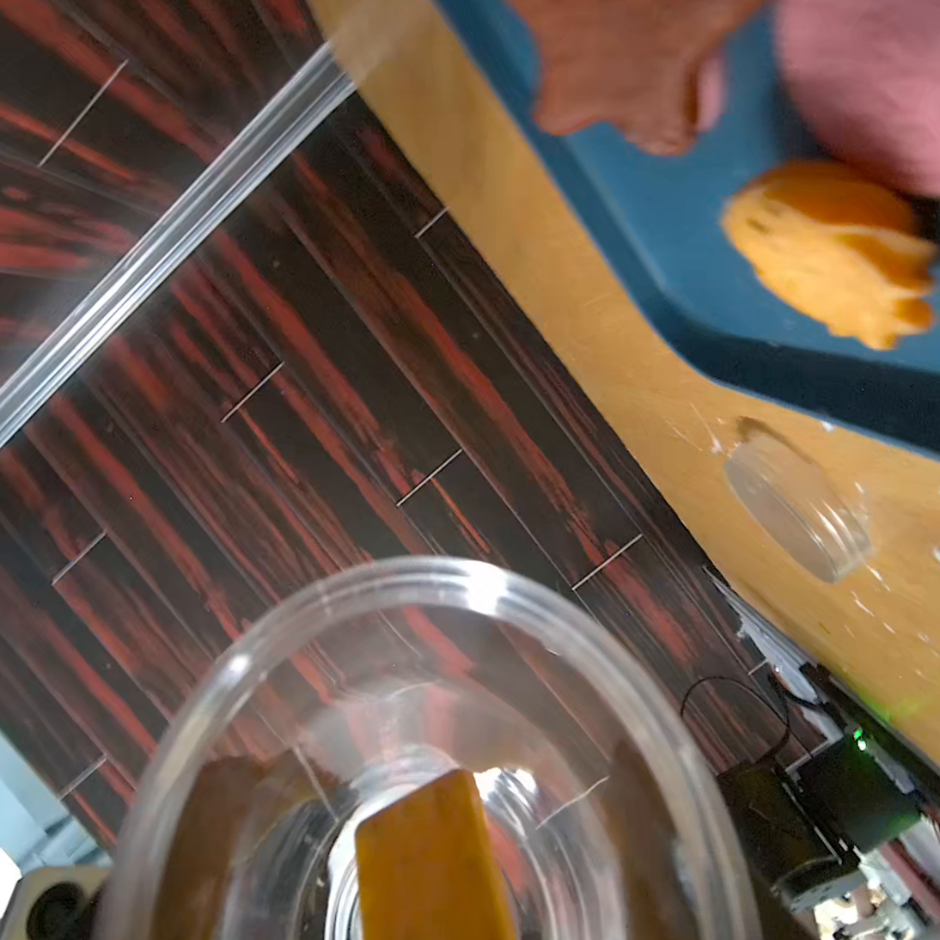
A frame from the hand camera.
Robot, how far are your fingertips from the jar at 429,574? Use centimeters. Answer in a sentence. It measures 4 centimeters.
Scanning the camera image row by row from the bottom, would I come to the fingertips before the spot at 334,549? Yes.
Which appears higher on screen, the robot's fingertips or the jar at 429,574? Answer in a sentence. In the picture, the jar at 429,574 appears higher than the robot's fingertips.
